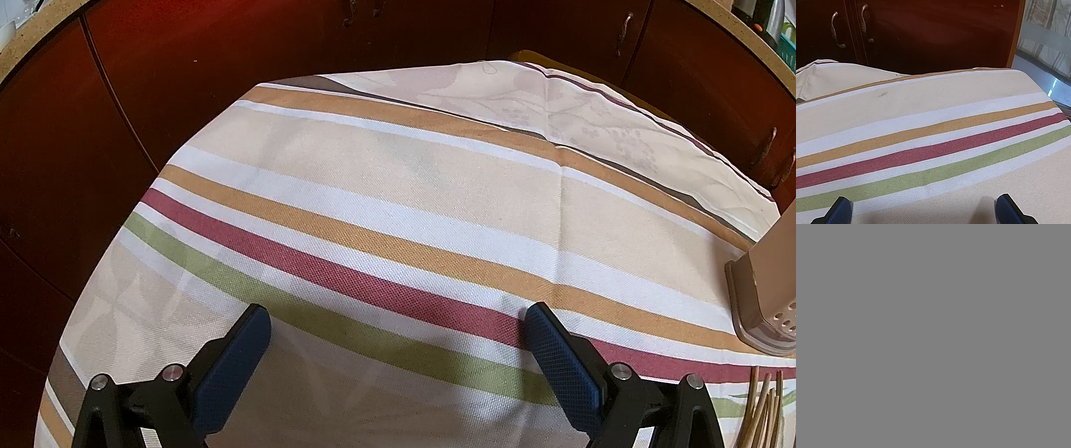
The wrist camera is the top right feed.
Operator: How much more depth does pixel 1007,53 have than the table located at 921,133?
Robot: 0.209 m
Operator: what depth is pixel 866,62 at
Robot: 0.448 m
Operator: Please identify which of pixel 959,127 and pixel 1052,209 is nearest the camera.
Robot: pixel 1052,209
